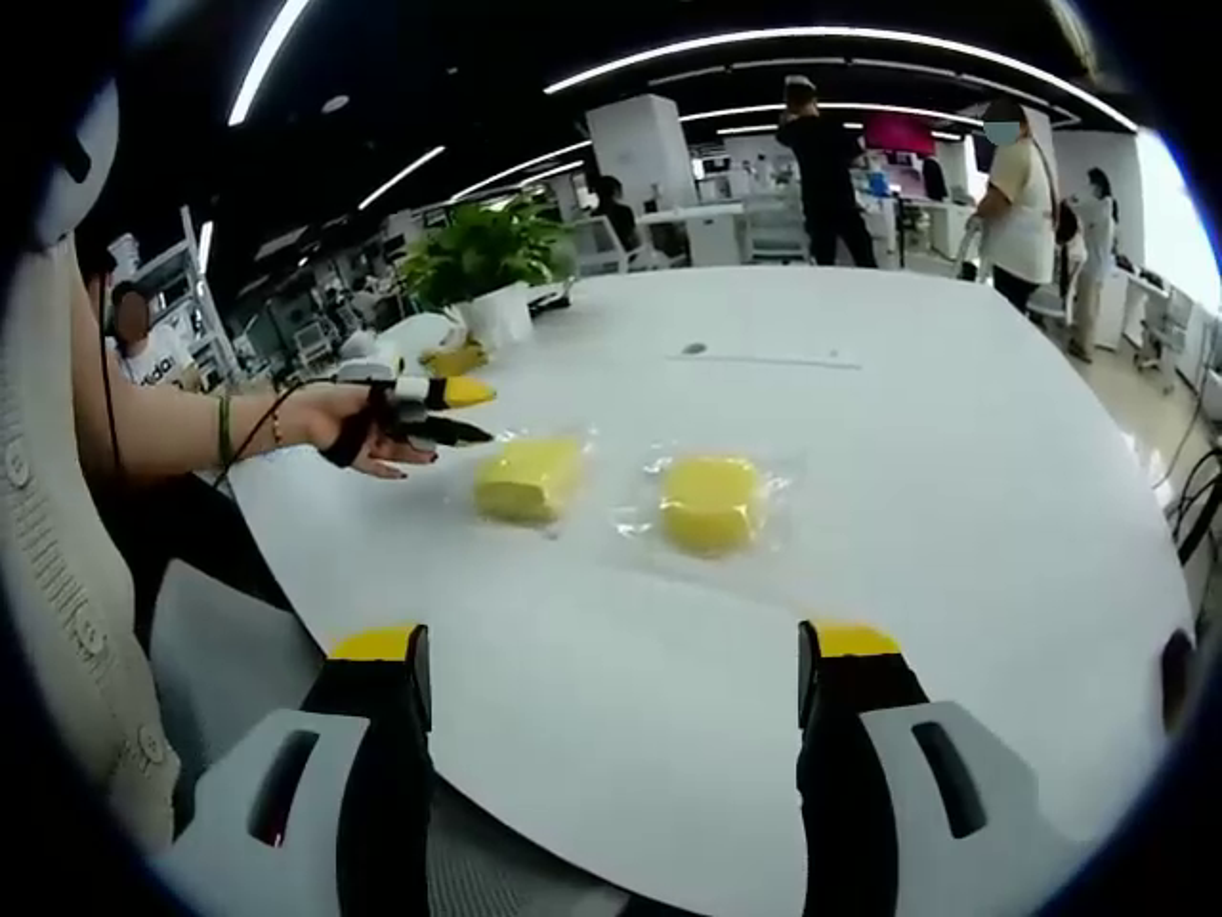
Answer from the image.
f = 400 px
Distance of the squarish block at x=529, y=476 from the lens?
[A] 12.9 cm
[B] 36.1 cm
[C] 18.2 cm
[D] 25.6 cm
[B]
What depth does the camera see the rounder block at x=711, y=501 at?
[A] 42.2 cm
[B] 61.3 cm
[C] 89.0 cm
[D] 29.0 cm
[D]
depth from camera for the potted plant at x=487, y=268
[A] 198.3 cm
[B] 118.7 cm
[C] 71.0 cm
[C]
